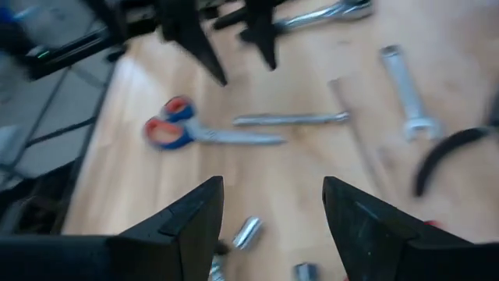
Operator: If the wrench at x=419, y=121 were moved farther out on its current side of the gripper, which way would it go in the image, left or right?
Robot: right
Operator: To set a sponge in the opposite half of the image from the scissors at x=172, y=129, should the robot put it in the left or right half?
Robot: right
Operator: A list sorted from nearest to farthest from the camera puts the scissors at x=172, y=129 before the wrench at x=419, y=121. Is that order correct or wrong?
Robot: wrong
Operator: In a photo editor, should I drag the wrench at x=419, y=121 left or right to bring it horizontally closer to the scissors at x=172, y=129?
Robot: left
